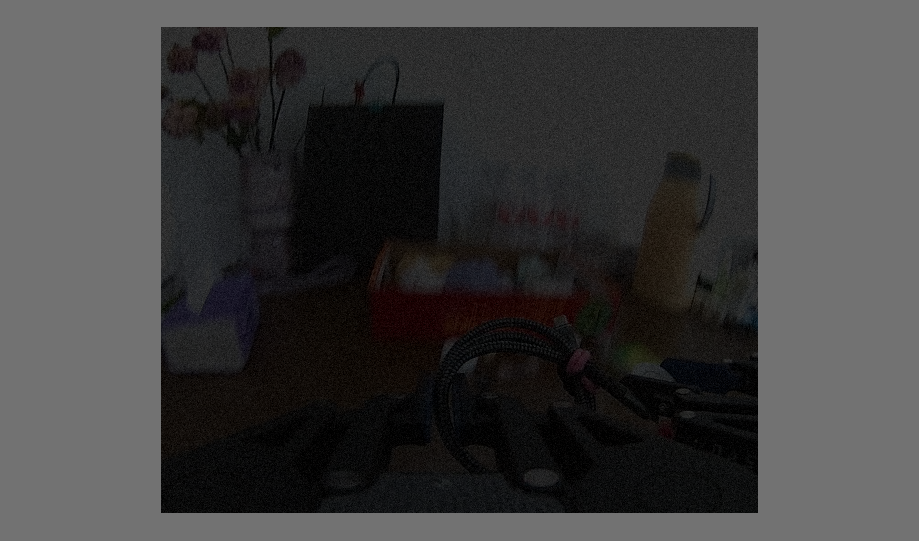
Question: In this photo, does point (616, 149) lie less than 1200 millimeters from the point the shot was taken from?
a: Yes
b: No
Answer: a

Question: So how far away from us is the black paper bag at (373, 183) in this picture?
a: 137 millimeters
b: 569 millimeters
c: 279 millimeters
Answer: b

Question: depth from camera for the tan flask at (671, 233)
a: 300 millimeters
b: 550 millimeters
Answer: b

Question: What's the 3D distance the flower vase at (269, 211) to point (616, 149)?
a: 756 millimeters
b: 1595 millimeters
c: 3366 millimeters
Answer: a

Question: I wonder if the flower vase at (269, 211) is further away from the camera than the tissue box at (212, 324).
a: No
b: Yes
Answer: b

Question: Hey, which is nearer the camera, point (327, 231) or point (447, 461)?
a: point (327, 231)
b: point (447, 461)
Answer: b

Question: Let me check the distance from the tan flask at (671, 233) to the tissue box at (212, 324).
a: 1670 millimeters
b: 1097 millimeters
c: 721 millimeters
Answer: c

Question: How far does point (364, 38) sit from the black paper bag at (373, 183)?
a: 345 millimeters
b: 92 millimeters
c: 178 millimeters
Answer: a

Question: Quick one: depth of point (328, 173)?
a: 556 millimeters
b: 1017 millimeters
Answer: a

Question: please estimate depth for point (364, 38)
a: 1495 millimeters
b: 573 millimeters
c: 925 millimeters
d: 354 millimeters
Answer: b

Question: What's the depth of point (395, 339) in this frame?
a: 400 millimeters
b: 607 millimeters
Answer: a

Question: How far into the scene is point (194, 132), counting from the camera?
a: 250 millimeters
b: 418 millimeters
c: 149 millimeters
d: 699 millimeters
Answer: b

